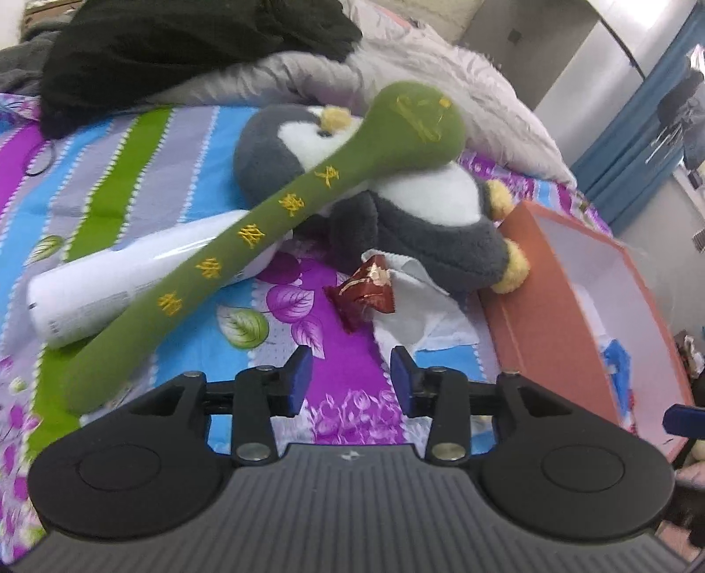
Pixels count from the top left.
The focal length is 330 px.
[INFO] the penguin at pixel <396, 207> z-depth: 11.6 inches.
[INFO] 3D dist the penguin at pixel <396, 207> to the green plush mallet at pixel <247, 228>: 5.4 inches.
[INFO] sensor-to-green plush mallet at pixel <247, 228> distance: 8.8 inches.
